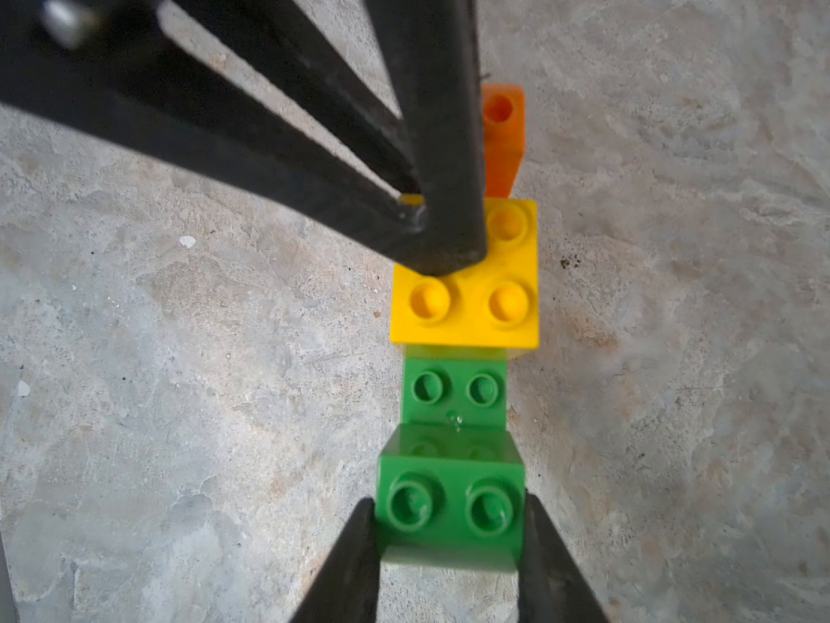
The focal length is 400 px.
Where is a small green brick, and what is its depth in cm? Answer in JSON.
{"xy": [451, 474], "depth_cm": 8.7}
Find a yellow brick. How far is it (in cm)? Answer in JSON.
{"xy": [475, 306], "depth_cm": 9.7}
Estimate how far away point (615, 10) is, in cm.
27.3
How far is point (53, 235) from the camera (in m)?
0.240
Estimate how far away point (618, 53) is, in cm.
26.6
